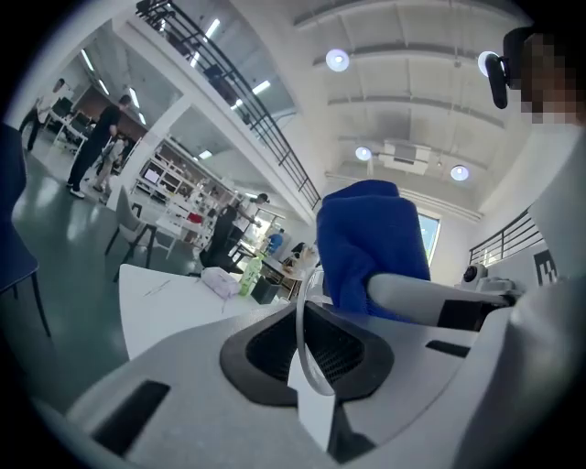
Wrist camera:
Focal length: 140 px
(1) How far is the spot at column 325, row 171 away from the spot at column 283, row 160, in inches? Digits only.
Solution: 98.4
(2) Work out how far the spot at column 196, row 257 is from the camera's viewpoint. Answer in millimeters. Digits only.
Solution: 2341
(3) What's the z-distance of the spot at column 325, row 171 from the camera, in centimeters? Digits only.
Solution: 568.6
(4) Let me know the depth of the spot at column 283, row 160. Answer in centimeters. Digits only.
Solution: 386.0
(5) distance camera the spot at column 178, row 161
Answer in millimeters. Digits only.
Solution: 4612
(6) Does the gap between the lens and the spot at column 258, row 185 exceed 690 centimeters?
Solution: No
